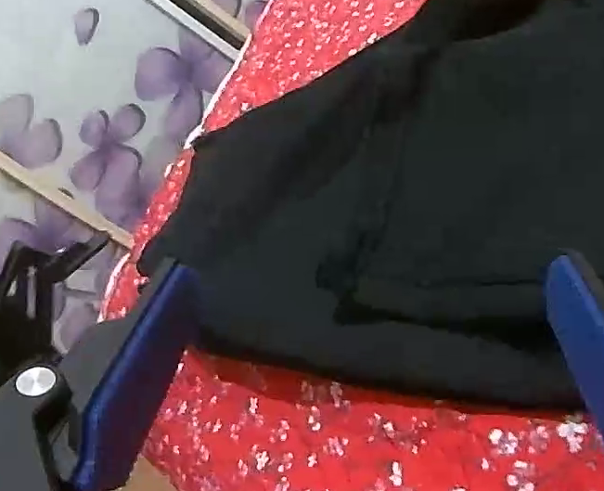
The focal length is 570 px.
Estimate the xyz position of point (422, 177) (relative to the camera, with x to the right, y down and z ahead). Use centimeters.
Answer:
(5.4, -3.0, 25.5)

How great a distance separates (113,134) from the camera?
63.18 inches

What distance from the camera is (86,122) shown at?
5.118ft

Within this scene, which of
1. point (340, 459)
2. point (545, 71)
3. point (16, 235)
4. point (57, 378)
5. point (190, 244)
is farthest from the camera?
point (16, 235)

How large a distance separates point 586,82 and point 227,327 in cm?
24.2

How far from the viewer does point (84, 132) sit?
1558mm

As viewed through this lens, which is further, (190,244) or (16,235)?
(16,235)

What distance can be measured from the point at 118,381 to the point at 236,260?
0.298 meters

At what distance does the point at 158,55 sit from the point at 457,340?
1668 mm

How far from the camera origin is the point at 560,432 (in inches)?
6.58

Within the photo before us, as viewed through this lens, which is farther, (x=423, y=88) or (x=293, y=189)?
(x=293, y=189)

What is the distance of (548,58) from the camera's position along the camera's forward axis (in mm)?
214

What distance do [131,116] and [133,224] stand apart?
318 mm

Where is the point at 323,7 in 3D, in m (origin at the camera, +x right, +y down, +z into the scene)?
(0.021, -0.264, 0.603)

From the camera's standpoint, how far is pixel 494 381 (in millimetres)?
187

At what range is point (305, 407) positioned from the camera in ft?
0.956

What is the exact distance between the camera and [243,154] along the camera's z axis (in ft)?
1.483

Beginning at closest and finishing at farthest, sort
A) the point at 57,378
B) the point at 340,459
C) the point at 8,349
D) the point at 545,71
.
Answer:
the point at 57,378 → the point at 545,71 → the point at 340,459 → the point at 8,349

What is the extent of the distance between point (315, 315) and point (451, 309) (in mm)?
89

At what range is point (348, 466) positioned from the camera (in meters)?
0.248

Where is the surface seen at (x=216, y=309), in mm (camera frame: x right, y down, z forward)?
(-55, 42, 367)

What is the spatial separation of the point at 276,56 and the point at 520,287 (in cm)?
51.9
